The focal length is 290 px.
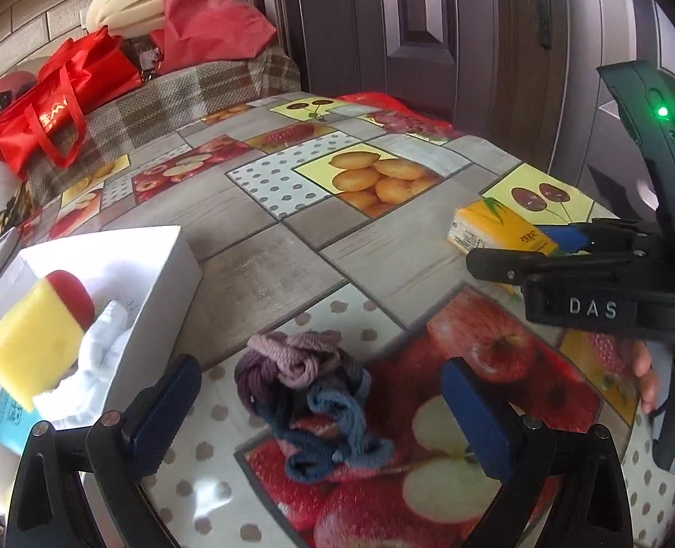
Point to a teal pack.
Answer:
(12,420)

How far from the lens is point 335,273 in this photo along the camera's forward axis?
179 millimetres

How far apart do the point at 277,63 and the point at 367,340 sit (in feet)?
2.280

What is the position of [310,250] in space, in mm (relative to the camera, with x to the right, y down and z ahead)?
(-18, -16, 196)

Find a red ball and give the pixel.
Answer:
(71, 293)

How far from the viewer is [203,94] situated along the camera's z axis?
0.517 metres

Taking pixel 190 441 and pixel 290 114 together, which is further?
pixel 290 114

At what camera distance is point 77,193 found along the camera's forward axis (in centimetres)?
33.8

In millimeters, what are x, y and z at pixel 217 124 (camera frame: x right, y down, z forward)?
(-210, -270, 438)

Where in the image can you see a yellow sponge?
(31, 340)

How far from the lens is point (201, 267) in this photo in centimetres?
18.9

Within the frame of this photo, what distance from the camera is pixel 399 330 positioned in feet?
0.484

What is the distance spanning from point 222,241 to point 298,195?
0.079 meters

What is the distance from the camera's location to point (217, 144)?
0.365 meters

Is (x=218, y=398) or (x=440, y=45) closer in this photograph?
(x=218, y=398)

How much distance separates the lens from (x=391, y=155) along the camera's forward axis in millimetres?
290

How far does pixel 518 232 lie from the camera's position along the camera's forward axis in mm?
155

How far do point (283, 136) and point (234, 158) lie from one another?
0.078 m

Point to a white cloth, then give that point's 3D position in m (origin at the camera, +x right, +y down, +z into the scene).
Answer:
(97,359), at (-0.105, 0.037, 0.092)

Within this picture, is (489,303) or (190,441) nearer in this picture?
(190,441)

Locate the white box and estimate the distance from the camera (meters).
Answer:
[173,260], 0.143 meters

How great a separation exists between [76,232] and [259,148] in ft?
0.861

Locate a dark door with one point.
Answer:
(418, 34)
